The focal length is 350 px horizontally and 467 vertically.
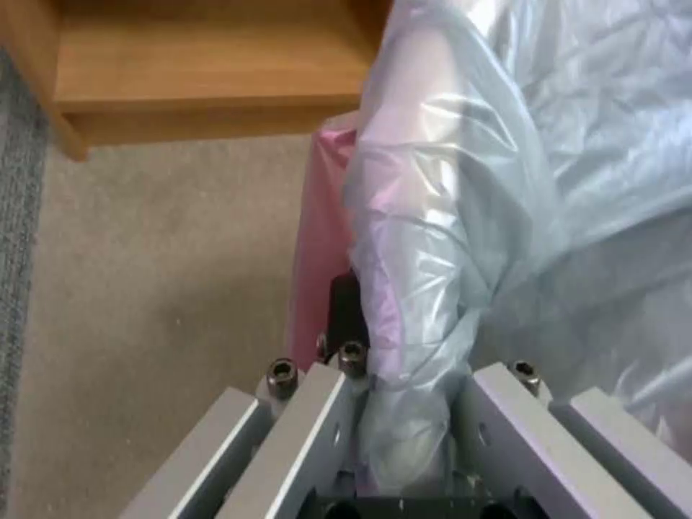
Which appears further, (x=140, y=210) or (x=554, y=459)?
(x=140, y=210)

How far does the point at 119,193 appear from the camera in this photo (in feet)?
1.343

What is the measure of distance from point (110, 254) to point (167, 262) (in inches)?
2.33

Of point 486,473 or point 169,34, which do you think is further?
point 169,34

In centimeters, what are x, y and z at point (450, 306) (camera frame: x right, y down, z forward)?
(2.8, 1.0, 9.6)

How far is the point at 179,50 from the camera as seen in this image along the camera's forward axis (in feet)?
1.327

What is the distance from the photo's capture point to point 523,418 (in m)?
0.077

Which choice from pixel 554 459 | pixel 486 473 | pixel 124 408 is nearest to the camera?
pixel 554 459

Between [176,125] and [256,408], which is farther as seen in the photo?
[176,125]

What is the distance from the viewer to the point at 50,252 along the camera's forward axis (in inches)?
14.78

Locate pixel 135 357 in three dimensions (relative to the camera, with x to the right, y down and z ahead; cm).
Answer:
(-21.4, 7.5, 36.0)

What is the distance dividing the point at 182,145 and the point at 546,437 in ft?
1.523

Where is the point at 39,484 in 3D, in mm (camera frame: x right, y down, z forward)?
(-269, 148, 311)

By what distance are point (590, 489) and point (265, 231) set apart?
400mm

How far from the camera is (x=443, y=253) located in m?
0.097

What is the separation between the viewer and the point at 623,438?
7.3 cm

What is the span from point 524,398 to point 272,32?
0.449 metres

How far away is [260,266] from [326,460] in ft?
1.143

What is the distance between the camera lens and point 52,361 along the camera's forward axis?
13.56 inches

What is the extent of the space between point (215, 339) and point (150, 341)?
2.53 inches

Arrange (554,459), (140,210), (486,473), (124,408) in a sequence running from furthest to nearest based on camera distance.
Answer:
(140,210), (124,408), (486,473), (554,459)

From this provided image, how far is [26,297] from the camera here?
358 mm

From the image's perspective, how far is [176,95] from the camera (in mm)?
386
